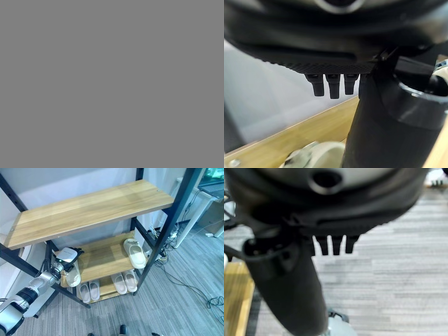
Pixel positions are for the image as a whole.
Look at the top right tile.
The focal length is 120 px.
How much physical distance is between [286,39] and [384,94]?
0.166ft

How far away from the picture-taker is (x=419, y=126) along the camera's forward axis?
0.163 feet

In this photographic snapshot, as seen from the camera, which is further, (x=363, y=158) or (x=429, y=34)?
(x=363, y=158)

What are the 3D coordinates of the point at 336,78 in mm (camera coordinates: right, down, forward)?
(0, -6, 129)

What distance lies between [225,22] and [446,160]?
246 millimetres

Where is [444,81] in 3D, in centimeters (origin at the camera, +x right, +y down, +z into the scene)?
(5.6, -0.1, 5.6)

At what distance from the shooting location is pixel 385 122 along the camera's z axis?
5.6 cm

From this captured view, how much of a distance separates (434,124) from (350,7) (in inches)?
2.40

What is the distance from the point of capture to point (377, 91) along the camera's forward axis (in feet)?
0.187

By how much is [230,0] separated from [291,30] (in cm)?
2.0

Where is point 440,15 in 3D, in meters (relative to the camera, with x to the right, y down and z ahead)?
(0.041, -0.027, 0.042)

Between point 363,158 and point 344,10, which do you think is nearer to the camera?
point 344,10

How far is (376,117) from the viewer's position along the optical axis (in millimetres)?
58

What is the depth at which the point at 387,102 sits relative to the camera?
53 mm

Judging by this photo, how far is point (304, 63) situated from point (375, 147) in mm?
61

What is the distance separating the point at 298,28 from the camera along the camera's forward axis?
4.8 cm

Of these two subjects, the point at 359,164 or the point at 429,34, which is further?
the point at 359,164

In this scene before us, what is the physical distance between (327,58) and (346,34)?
17mm

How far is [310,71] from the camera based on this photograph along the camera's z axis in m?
0.084

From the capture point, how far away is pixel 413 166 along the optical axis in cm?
6.0

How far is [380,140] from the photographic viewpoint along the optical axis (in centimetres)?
5.9
